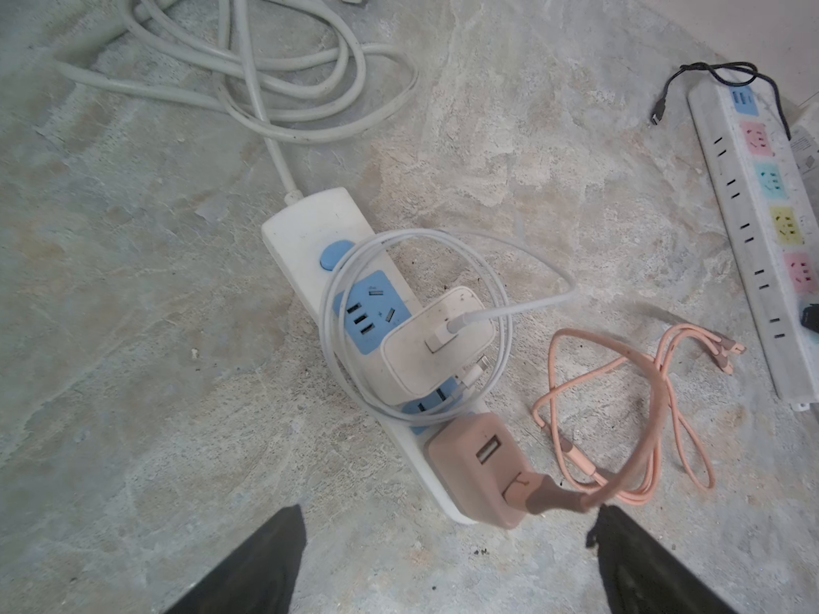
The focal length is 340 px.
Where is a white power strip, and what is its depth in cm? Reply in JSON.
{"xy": [772, 224], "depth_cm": 30.6}
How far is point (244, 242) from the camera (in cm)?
20.5
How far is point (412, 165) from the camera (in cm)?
24.8
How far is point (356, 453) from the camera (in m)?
0.20
